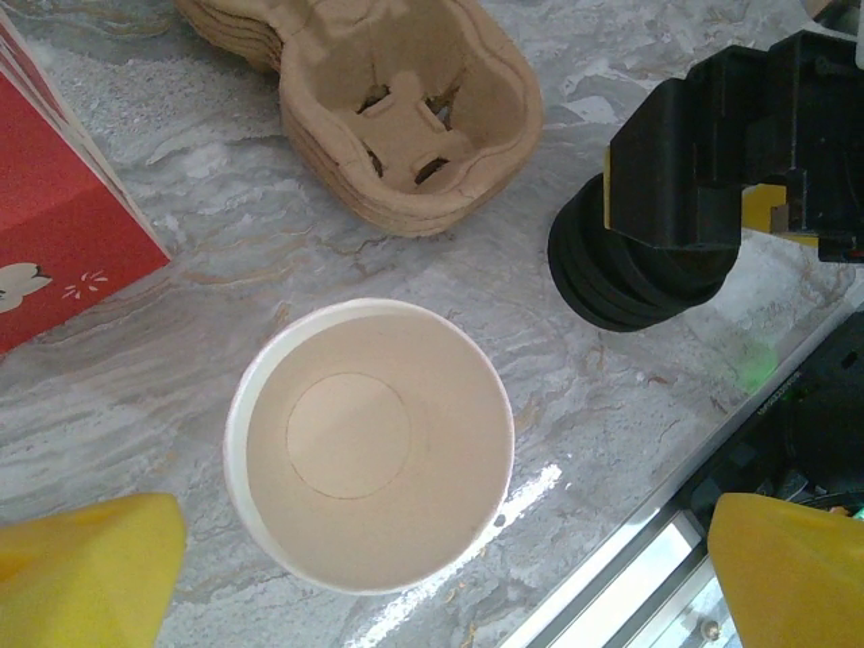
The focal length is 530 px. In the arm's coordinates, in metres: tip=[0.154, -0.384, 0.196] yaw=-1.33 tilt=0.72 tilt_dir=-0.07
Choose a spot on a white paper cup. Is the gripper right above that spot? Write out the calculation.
White paper cup: at (367, 446)
Where the gripper would land: (352, 477)
Offset right in the picture ≈ 0.007 m
Offset up in the picture ≈ 0.015 m
Picture right, in the arm's axes = (cos(yaw), sin(yaw)) = (cos(-1.33), sin(-1.33)) = (0.238, -0.971)
Picture up, in the arm's axes = (-sin(yaw), cos(yaw)) = (0.971, 0.238)
Move = offset right × picture right + offset up × picture up = 0.007 × (0.238, -0.971) + 0.015 × (0.971, 0.238) = (0.016, -0.003) m
New position = tip + move = (0.154, -0.384) + (0.016, -0.003) = (0.170, -0.387) m
Distance to move = √(0.016² + (-0.003)²) = 0.016 m
Lined up (within 0.02 m)? 0.016 < 0.02, so yes
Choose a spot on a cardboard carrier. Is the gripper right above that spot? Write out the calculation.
Cardboard carrier: at (405, 122)
Where the gripper would land: (352, 477)
Offset right in the picture ≈ 0.016 m
Offset up in the picture ≈ 0.176 m
Picture right, in the arm's axes = (cos(yaw), sin(yaw)) = (cos(-1.33), sin(-1.33)) = (0.238, -0.971)
Picture up, in the arm's axes = (-sin(yaw), cos(yaw)) = (0.971, 0.238)
Move = offset right × picture right + offset up × picture up = 0.016 × (0.238, -0.971) + 0.176 × (0.971, 0.238) = (0.175, 0.026) m
New position = tip + move = (0.154, -0.384) + (0.175, 0.026) = (0.329, -0.358) m
Distance to move = √(0.175² + 0.026²) = 0.177 m
Lined up (within 0.02 m)? 0.177 ≥ 0.02, so no
